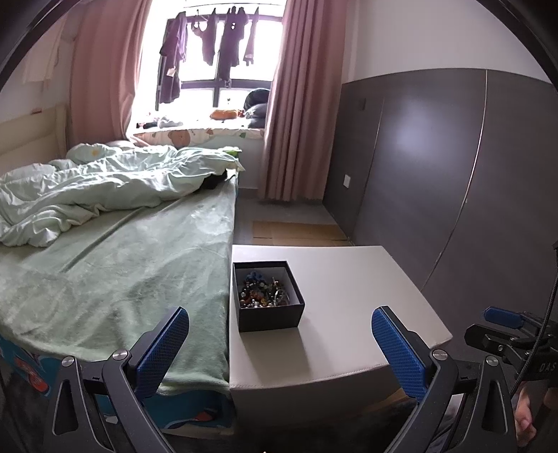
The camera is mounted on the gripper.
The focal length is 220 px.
Please tell me the depth of pixel (269, 115) as seen from the camera.
about 5.3 feet
In terms of distance from the camera, does pixel (260, 236) exceed pixel (416, 198)? (Y/N)
Y
Looking at this photo, what's the depth of pixel (413, 127)?
about 2.8 feet
Which of these two is further from the camera: pixel (150, 122), pixel (426, 249)?
pixel (150, 122)
Determine whether pixel (241, 194) is located at a distance greater than 3.7 feet from the camera. (Y/N)
Y
